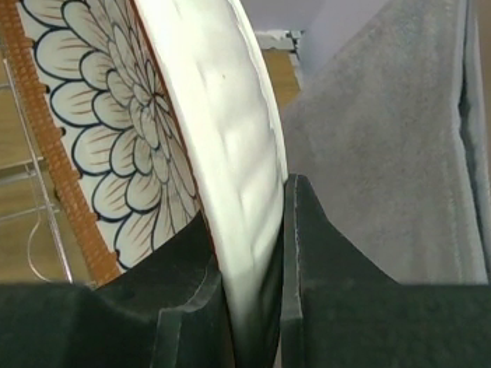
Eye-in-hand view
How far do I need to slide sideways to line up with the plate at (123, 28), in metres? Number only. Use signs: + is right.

-0.050

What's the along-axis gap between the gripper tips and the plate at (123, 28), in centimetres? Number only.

6.4

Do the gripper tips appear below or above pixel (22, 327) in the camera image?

above

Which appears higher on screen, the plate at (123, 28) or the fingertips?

the plate at (123, 28)

